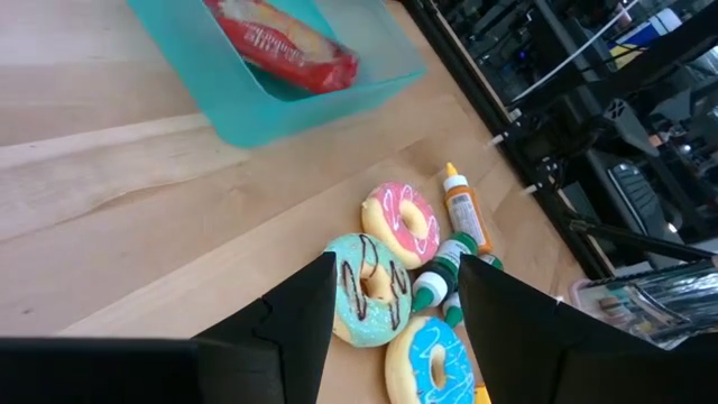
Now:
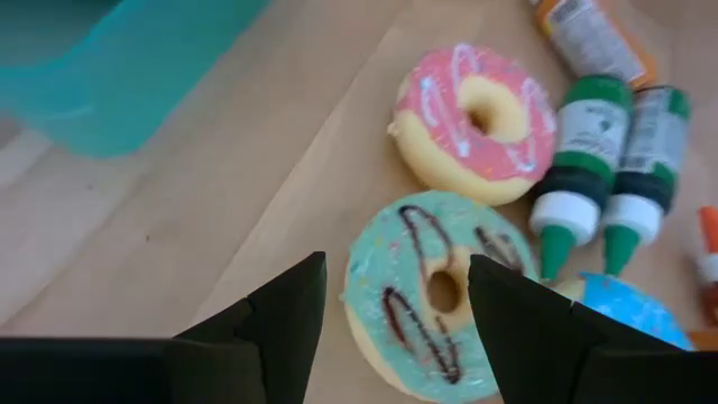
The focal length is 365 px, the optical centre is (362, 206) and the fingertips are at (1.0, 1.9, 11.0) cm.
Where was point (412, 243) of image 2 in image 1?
[362, 250]
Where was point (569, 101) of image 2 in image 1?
[449, 239]
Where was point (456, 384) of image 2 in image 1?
[361, 321]
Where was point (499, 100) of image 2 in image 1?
[417, 217]
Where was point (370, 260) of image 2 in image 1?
[340, 246]
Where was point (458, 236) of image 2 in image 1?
[382, 259]
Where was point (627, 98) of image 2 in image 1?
[475, 250]
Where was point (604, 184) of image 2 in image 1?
[454, 279]
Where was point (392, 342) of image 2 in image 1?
[340, 284]
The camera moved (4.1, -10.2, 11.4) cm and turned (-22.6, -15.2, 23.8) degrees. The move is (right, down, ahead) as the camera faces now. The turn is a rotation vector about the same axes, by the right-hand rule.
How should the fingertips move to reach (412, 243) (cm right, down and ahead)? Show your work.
Match in image 1: (362, 250)
Lens distortion: small
With the camera's turn undone = (362, 250) rotated by (22.6, 15.2, -23.8) degrees = (449, 80)
Parallax in y = 80 - 243 = -163 px
Pixels from centre = 80 - 206 = -126 px
Depth = (focal length * move down - pixels from centre * move ahead) / parallax = (365 * (-10.2) - (-126) * 11.4) / (-163) = (-3723 - (-1436.4)) / (-163) = -2286.6 / (-163) = 14.0 cm
Right of the camera = (x - centre x) * depth / focal length = (412 - 362) * 14.0 / 365 = 1.9 cm
Down from the camera = (y - centre y) * depth / focal length = (243 - 206) * 14.0 / 365 = 1.4 cm
Offset = (right, down, depth) - fingertips = (1.9, 1.4, 14.0) - (1.0, 1.9, 11.0) = (0.9, -0.5, 3.0) cm
Would closing now pinch that exact spot? no
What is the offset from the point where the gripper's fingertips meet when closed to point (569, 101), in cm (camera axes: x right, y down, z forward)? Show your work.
Match in image 1: (449, 239)
Lens distortion: small
With the camera's turn undone = (449, 239) rotated by (22.6, 15.2, -23.8) degrees = (544, 21)
Parallax in y = 21 - 101 = -80 px
Pixels from centre = 21 - 206 = -185 px
Depth = (focal length * move down - pixels from centre * move ahead) / parallax = (365 * (-10.2) - (-185) * 11.4) / (-80) = (-3723 - (-2109)) / (-80) = -1614 / (-80) = 20.2 cm
Right of the camera = (x - centre x) * depth / focal length = (569 - 362) * 20.2 / 365 = 11.5 cm
Down from the camera = (y - centre y) * depth / focal length = (101 - 206) * 20.2 / 365 = -5.8 cm
Offset = (right, down, depth) - fingertips = (11.5, -5.8, 20.2) - (1.0, 1.9, 11.0) = (10.5, -7.7, 9.2) cm
Would closing now pinch that exact spot? no
